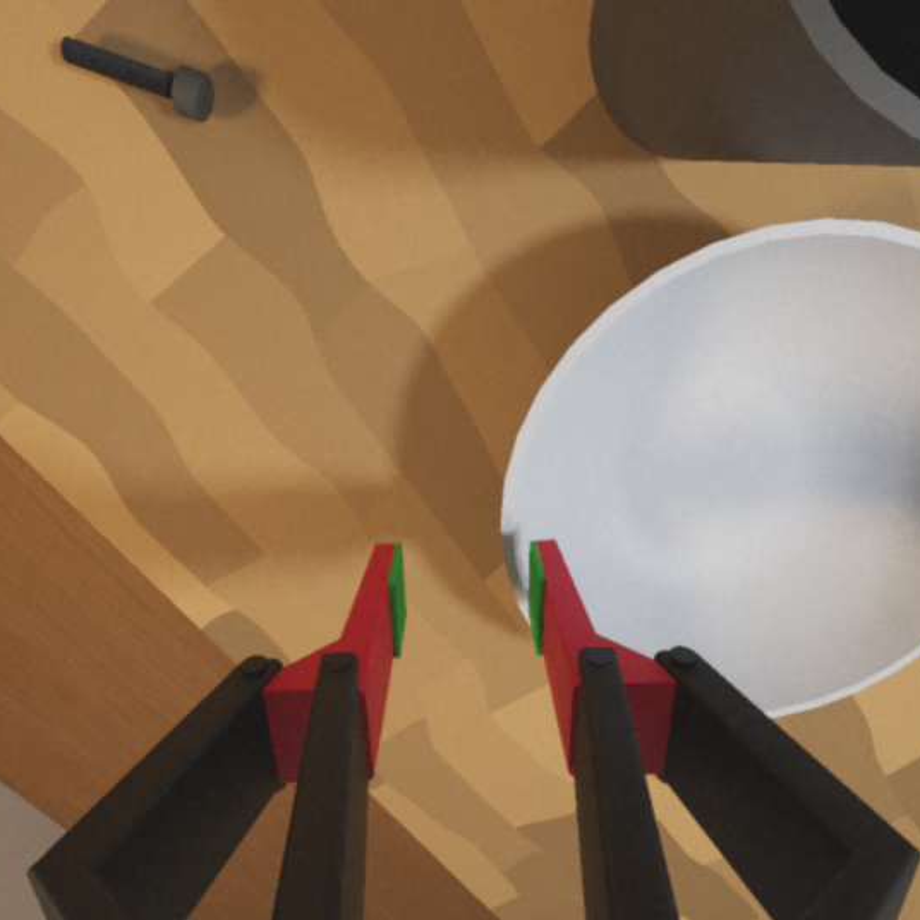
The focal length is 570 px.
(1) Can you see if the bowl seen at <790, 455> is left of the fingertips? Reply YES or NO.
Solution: NO
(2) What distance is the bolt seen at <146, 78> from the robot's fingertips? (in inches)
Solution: 5.9
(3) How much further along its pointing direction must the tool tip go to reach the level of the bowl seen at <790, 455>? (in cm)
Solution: 4.5
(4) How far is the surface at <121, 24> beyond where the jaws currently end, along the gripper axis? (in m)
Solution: 0.045
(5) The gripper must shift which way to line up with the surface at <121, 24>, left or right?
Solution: left
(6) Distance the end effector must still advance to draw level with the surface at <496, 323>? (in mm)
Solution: 47
